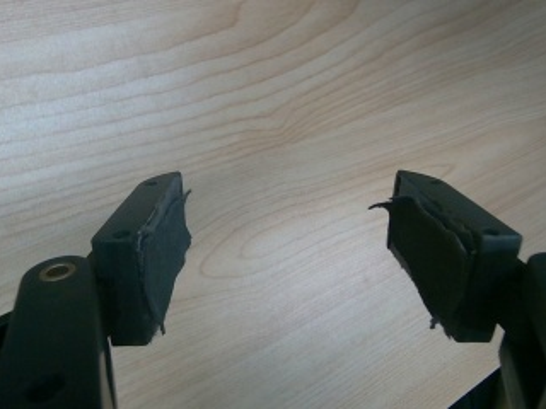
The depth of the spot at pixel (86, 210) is 16.3 centimeters.
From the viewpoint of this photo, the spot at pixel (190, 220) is 17.9 centimeters away.
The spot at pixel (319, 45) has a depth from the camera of 21.9 centimeters.
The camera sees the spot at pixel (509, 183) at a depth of 25.9 centimeters.
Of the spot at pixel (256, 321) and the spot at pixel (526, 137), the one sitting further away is the spot at pixel (526, 137).
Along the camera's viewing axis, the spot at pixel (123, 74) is 17.7 centimeters out.
